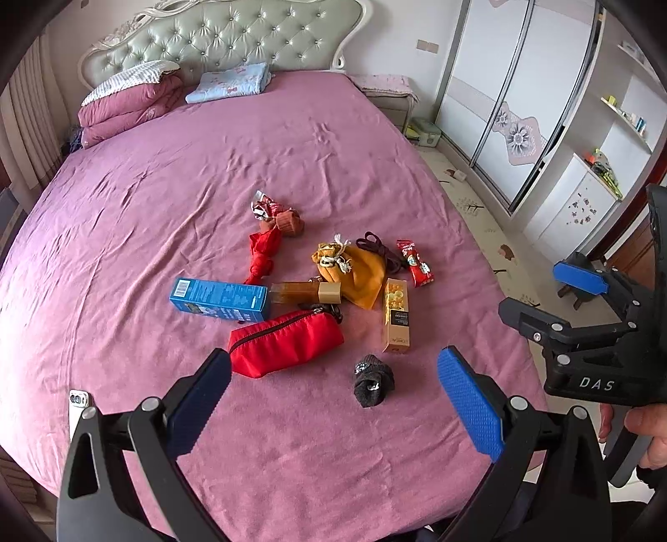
For the spot at (338, 207) versus the spot at (403, 164), closer to the camera is the spot at (338, 207).
Out of the spot at (352, 373) and the spot at (534, 163), the one further from the camera is the spot at (534, 163).
Relative to the camera, the spot at (323, 176) sits at a depth of 0.625 meters.
The distance between the lens and the spot at (491, 445) is 0.060 meters.
The 3D distance between the spot at (352, 373) and the spot at (338, 207) comes to 0.364 meters.
The spot at (221, 259) is at a depth of 0.473 meters.
